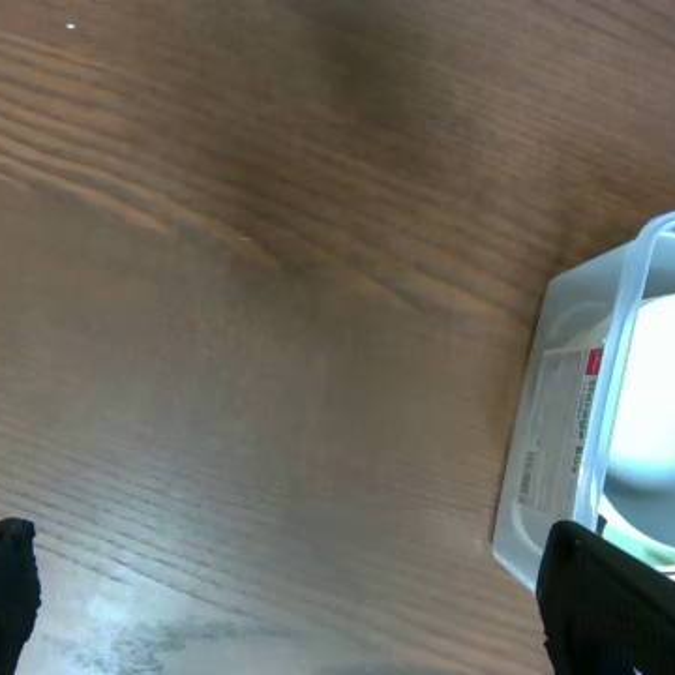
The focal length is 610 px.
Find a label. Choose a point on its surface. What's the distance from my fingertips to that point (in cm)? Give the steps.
Where the fingertips would meet: pixel (275, 554), depth ≈ 9.5 cm
Label: pixel (569, 372), depth ≈ 28.3 cm
Ahead = object depth − fingertip depth = 28.3 − 9.5 = 18.8 cm
Right of the fingertips ≈ 13.5 cm
Down from the fingertips ≈ -1.8 cm
Straight-line distance = √(ahead² + right² + down²) = √(18.8² + 13.5² + (-1.8)²) = 23.2 cm
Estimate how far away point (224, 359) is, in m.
0.32
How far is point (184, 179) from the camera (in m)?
0.33
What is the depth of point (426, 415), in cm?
33.0
